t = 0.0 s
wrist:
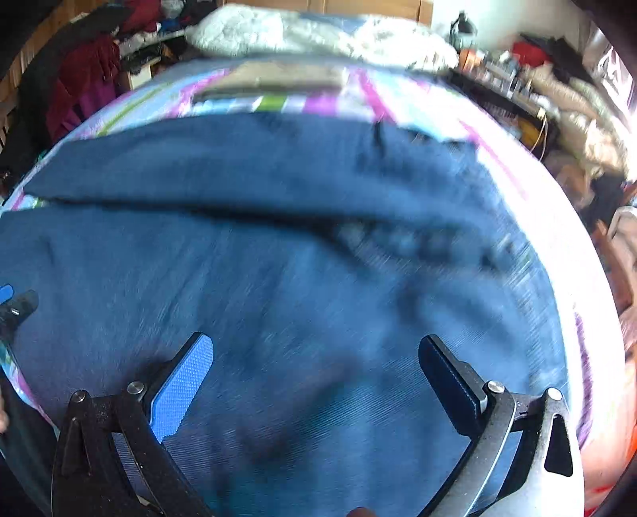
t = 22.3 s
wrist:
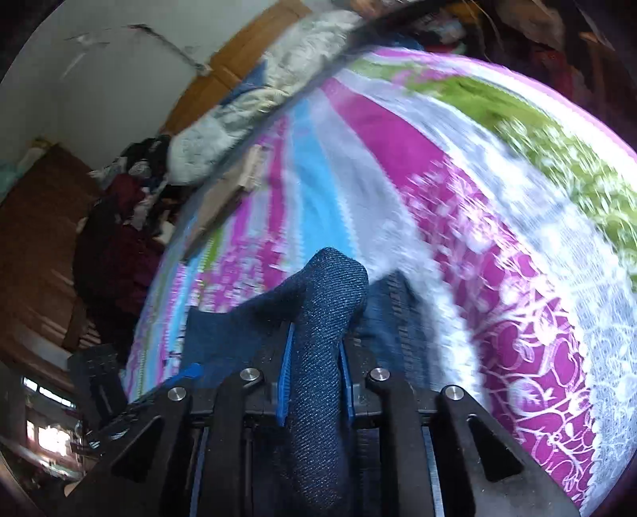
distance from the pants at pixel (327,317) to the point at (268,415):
0.06 meters
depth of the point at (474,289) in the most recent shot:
0.13 meters
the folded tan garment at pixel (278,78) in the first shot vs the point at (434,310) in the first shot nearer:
The point at (434,310) in the first shot
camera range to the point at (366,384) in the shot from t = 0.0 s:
0.13 meters
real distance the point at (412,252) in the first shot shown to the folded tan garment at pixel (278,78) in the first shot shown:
0.48 meters
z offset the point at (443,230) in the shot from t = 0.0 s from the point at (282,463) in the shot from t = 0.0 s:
0.09 meters
